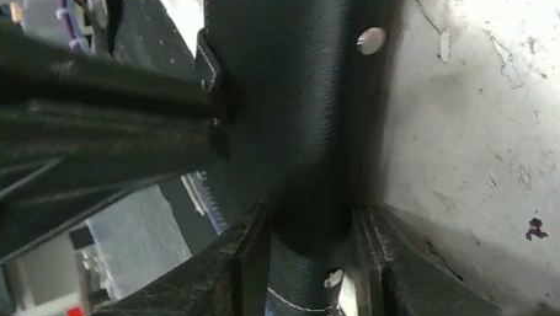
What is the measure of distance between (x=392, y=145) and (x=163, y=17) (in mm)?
166

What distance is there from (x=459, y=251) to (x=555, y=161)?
0.037 meters

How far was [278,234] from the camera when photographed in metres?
0.157

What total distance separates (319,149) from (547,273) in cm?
5.9

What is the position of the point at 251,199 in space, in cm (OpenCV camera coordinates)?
(-0.8, 1.3, 16.7)

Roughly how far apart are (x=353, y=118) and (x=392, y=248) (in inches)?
1.45

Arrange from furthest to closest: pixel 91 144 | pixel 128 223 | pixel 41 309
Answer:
pixel 41 309
pixel 128 223
pixel 91 144

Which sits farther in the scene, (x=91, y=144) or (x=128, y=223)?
(x=128, y=223)

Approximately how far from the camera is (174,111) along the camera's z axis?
0.131 meters

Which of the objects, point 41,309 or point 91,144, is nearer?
point 91,144

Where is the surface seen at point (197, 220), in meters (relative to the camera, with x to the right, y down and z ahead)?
(-0.043, 0.034, 0.293)

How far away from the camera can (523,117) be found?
97 mm

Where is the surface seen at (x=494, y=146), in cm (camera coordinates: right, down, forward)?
(4.4, -0.2, 10.5)

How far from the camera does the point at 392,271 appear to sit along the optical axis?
0.303 feet

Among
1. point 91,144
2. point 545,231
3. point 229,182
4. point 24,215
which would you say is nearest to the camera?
point 545,231

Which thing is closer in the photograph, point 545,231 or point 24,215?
point 545,231

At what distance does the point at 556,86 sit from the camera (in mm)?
89

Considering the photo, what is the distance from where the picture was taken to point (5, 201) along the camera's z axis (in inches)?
5.74

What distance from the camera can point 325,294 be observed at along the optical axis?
16.3 centimetres

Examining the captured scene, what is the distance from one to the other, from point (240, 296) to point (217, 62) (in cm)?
8.2

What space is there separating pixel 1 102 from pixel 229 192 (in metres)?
0.079

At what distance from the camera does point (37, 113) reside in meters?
0.117

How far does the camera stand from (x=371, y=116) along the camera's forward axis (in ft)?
0.427
